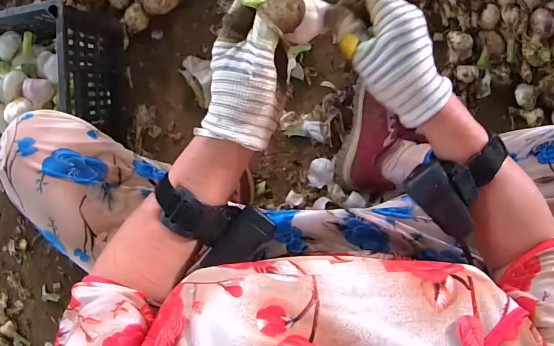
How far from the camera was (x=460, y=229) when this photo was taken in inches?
11.56

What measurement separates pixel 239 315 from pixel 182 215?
0.108 m

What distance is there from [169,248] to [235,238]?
57 mm

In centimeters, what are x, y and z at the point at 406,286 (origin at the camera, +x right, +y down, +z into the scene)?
(8.8, 8.1, 23.8)

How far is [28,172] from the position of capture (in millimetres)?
316

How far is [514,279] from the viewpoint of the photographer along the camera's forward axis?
0.266 m

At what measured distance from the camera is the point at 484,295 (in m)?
0.225

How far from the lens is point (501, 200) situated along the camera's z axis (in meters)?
0.279

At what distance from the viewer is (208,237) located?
310 mm

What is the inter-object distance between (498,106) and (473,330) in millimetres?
564

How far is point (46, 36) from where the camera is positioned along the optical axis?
60.6 centimetres

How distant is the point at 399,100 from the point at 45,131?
34.0 cm

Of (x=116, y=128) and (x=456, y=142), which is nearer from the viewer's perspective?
(x=456, y=142)

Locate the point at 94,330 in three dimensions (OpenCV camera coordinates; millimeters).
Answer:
(-130, 124, 237)

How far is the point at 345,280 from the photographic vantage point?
24.6 centimetres

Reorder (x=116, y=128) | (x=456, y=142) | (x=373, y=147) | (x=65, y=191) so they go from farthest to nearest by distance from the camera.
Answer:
(x=116, y=128) → (x=373, y=147) → (x=65, y=191) → (x=456, y=142)

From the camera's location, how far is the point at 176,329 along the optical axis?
0.712ft

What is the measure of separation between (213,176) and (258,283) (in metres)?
0.098

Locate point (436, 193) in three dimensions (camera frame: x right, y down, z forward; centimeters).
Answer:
(12.8, 2.1, 28.1)

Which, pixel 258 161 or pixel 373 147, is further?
pixel 258 161

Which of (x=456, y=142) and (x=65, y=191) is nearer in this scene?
(x=456, y=142)

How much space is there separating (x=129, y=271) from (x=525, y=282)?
0.332 m

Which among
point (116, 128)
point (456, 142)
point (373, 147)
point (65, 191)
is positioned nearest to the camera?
point (456, 142)
